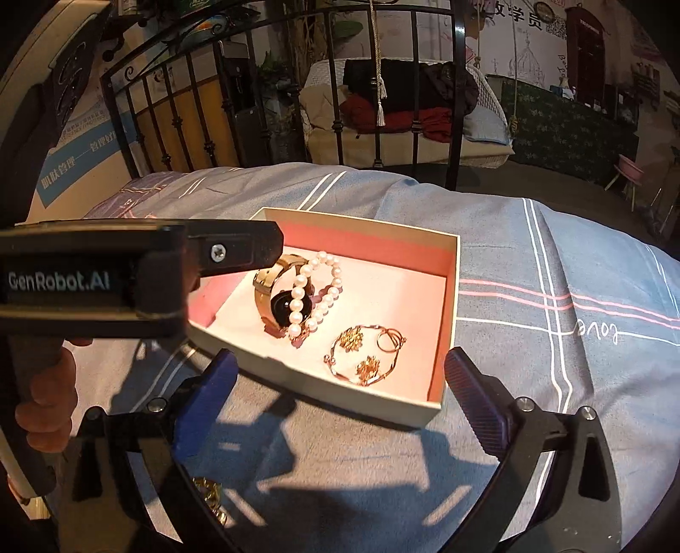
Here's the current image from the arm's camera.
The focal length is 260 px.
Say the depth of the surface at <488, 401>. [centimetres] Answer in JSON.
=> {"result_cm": 7.0}
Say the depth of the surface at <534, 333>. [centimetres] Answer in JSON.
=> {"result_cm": 17.5}
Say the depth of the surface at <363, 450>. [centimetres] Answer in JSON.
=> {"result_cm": 13.4}
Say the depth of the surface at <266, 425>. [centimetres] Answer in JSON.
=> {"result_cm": 14.9}
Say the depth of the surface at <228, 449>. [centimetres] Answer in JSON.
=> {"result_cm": 13.3}
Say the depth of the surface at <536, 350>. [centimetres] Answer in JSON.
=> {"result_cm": 16.3}
